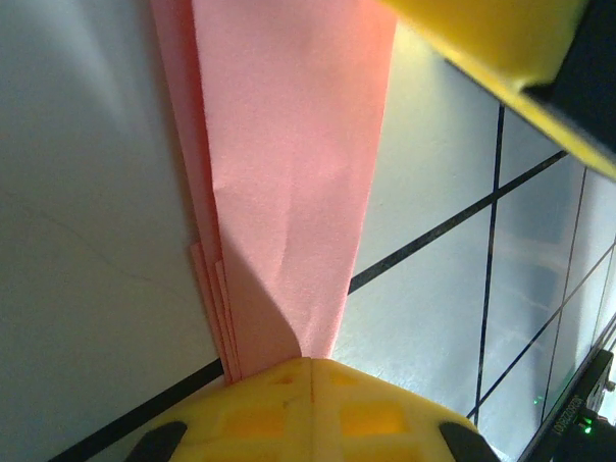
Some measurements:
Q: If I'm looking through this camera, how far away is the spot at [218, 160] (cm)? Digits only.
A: 6.6
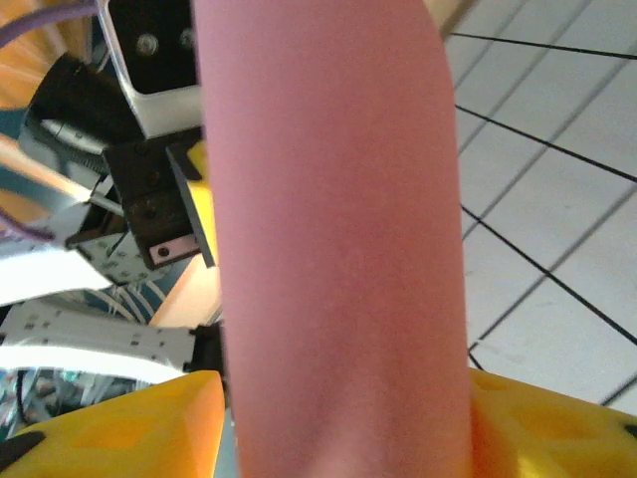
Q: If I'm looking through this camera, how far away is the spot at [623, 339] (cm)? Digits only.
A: 27.8
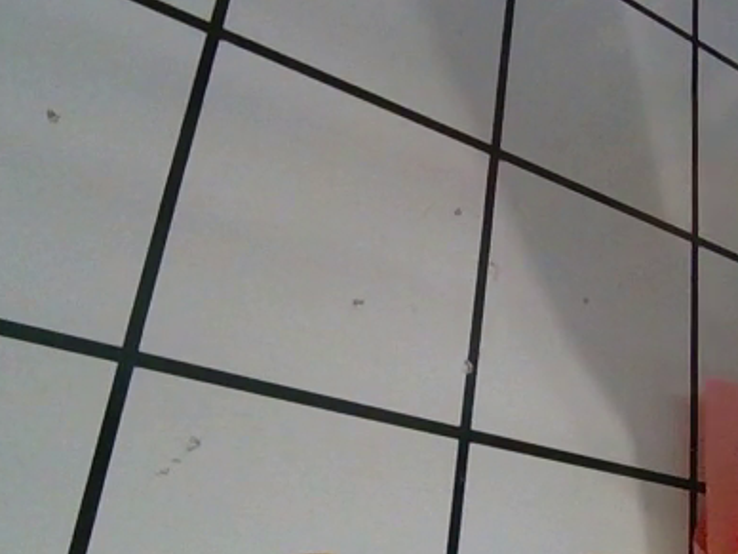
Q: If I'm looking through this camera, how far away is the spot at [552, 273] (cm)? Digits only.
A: 26.0
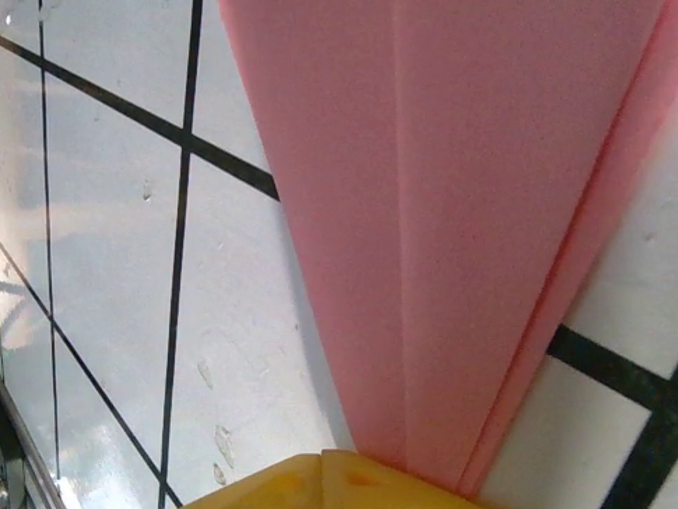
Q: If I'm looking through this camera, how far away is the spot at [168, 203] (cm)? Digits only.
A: 12.9
